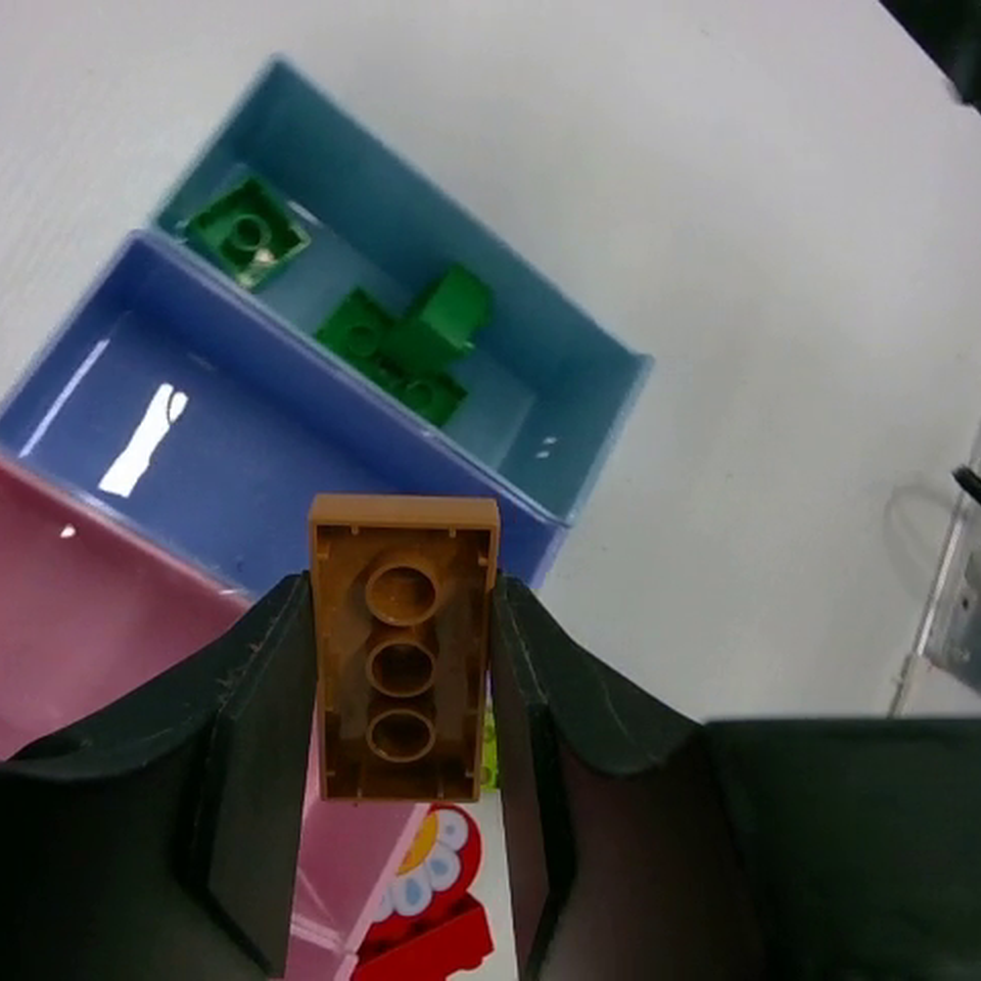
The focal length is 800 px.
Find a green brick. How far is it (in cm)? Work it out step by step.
Pixel: (248, 234)
Edges: (213, 202), (278, 267)
Span in the image = sqrt((278 - 213)^2 + (267 - 202)^2) = 92 px
True span ≈ 3.2 cm
Depth = focal length * true span / span in the image = 800 * 3.2 / 92 = 27.8 cm
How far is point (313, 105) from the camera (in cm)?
25.9
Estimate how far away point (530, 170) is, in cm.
36.9
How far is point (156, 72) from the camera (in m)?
0.303
